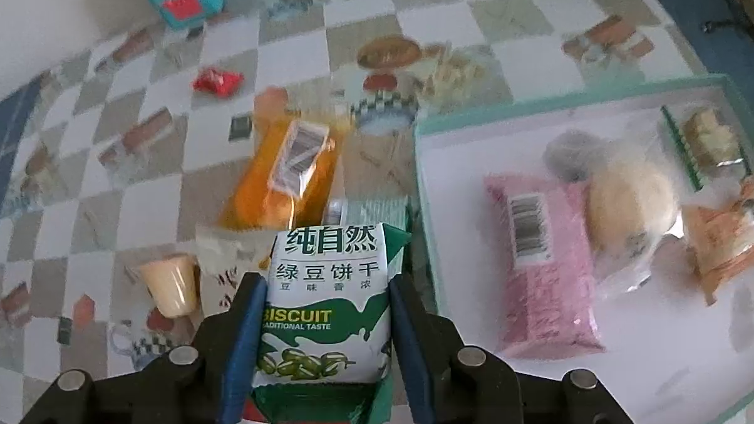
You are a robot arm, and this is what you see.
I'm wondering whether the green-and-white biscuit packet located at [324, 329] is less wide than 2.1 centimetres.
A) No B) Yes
A) No
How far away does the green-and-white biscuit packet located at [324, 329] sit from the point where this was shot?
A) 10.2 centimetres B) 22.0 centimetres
A) 10.2 centimetres
